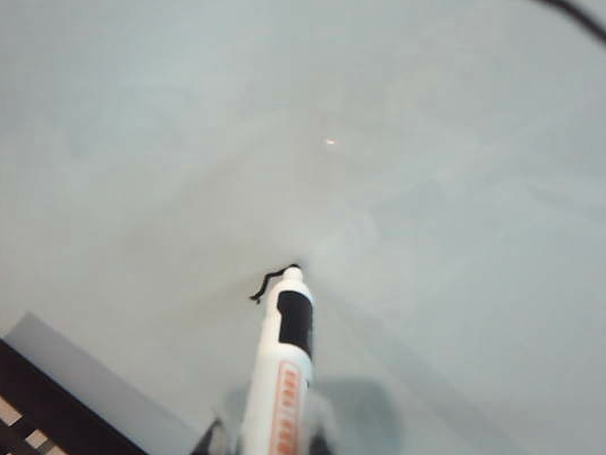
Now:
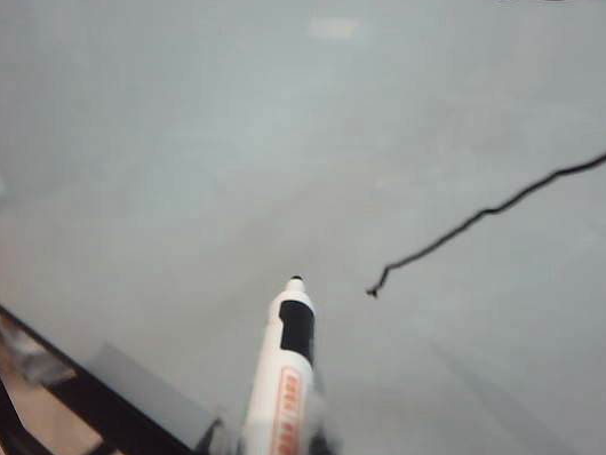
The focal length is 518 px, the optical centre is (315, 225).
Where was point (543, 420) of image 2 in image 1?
[435, 428]
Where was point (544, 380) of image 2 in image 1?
[435, 389]
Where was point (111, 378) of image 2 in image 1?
[30, 352]
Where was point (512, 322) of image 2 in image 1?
[404, 330]
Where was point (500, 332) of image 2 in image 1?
[392, 338]
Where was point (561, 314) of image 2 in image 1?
[452, 325]
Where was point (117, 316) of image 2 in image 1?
[26, 291]
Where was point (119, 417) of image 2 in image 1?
[39, 392]
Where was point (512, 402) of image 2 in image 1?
[405, 409]
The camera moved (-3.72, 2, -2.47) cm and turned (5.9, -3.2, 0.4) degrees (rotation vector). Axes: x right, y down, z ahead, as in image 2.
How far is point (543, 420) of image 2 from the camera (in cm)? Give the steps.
Match in image 1: (435, 428)
Lens distortion: small
With the camera's turn undone = (435, 428) rotated by (-5.9, 3.2, -0.4) degrees = (474, 495)
Disparity in y = 495 - 420 = 75 px
Pixels from centre = 495 - 225 = 270 px
Depth = (focal length * move down - pixels from centre * move ahead) / disparity = (518 * 2 - 270 * (-2.47)) / 75 = (1036 - (-666.9)) / 75 = 1702.9 / 75 = 22.7 cm
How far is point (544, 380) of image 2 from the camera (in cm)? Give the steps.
Match in image 1: (435, 389)
Lens distortion: small
With the camera's turn undone = (435, 389) rotated by (-5.9, 3.2, -0.4) degrees = (473, 452)
Disparity in y = 452 - 380 = 72 px
Pixels from centre = 452 - 225 = 227 px
Depth = (focal length * move down - pixels from centre * move ahead) / disparity = (518 * 2 - 227 * (-2.47)) / 72 = (1036 - (-560.69)) / 72 = 1596.69 / 72 = 22.2 cm
